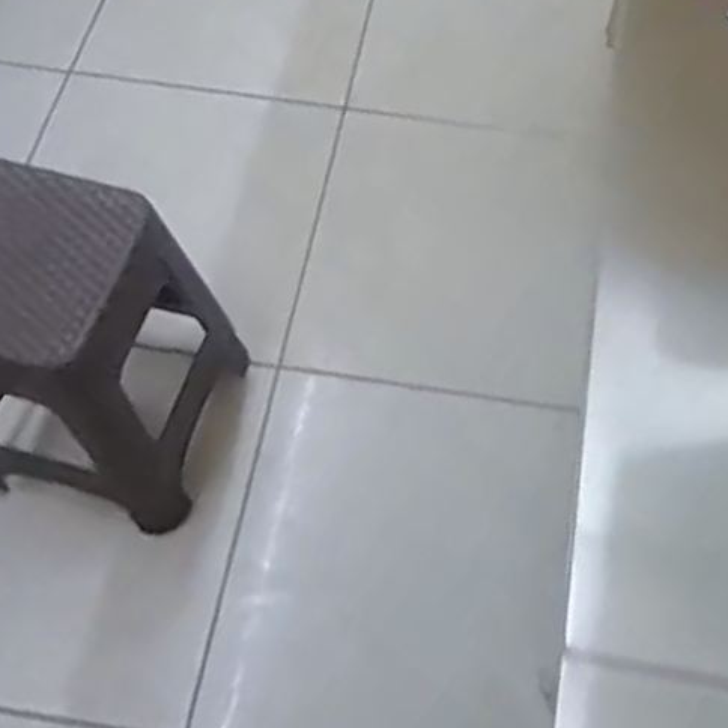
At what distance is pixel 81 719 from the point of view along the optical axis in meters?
1.60

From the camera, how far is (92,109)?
6.622 ft

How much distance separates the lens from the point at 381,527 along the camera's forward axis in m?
1.64

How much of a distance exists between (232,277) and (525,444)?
0.65 metres

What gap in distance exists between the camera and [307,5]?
2.12m

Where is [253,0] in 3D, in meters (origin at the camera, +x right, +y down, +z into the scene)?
(-0.257, -0.843, 2.146)

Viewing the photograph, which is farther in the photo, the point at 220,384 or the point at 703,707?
the point at 220,384

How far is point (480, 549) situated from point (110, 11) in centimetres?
146.5

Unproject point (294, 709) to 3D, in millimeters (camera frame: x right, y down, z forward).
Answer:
(-104, 528, 1578)

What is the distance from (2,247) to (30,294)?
3.35 inches

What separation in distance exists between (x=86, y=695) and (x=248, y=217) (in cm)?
86.9

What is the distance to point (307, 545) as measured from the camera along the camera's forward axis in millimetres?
1672

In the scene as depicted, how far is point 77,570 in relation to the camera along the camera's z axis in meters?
1.66

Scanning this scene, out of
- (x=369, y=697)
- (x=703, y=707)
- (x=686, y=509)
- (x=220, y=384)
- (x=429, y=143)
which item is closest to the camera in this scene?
(x=703, y=707)

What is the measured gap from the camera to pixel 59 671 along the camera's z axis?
5.315 ft

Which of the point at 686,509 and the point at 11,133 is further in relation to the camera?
the point at 11,133

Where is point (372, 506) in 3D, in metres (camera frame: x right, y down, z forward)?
(0.017, 0.234, 1.662)

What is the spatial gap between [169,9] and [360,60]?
1.555ft

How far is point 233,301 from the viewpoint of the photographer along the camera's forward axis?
1.84 m

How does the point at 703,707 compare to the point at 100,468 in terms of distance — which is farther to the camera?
the point at 100,468

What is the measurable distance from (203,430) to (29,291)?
553mm

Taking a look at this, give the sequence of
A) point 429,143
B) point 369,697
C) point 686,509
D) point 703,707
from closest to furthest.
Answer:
point 703,707 < point 686,509 < point 369,697 < point 429,143

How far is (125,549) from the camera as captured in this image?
5.501 ft
